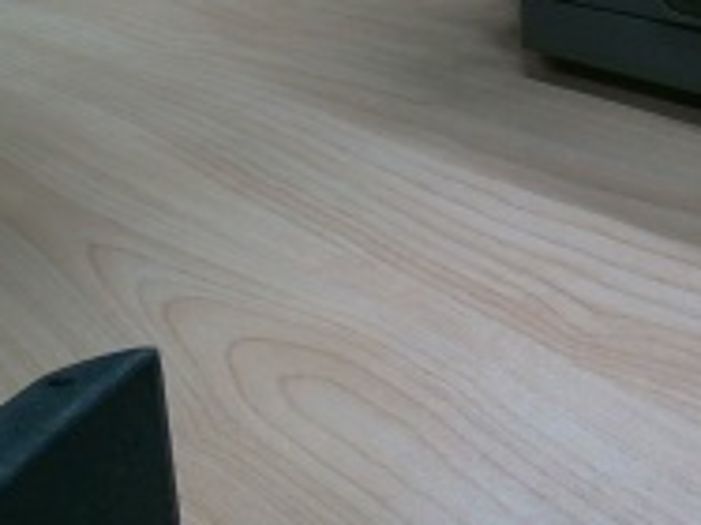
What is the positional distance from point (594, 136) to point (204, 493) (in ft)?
0.80

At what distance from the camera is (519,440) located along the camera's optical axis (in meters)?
0.23

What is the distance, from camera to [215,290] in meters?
0.33

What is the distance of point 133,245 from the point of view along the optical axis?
0.37 metres

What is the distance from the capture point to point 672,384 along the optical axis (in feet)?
0.78

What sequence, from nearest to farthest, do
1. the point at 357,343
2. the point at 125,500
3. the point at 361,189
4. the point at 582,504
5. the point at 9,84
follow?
the point at 125,500 < the point at 582,504 < the point at 357,343 < the point at 361,189 < the point at 9,84

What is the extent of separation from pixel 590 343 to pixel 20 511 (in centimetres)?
22.0

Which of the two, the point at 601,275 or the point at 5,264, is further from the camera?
the point at 5,264

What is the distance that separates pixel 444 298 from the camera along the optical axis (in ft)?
0.98

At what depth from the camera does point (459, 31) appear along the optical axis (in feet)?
1.72

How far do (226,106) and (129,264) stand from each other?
0.510 feet

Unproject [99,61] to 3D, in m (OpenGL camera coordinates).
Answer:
(-0.165, 0.133, -0.593)

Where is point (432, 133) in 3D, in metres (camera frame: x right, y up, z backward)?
(0.042, 0.064, -0.412)

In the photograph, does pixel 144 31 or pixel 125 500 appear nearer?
pixel 125 500

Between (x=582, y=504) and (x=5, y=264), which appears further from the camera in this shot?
(x=5, y=264)

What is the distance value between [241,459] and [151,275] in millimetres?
122

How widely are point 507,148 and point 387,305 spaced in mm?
125

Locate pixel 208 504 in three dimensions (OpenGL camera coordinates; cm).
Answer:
(-4.0, -7.0, -23.9)

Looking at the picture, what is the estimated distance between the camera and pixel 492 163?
37.6 centimetres

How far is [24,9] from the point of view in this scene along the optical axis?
29.29 inches

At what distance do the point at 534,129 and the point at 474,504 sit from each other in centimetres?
23.0

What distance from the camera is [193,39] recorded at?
0.60 metres

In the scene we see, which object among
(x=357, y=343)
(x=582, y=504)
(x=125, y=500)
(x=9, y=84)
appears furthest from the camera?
(x=9, y=84)
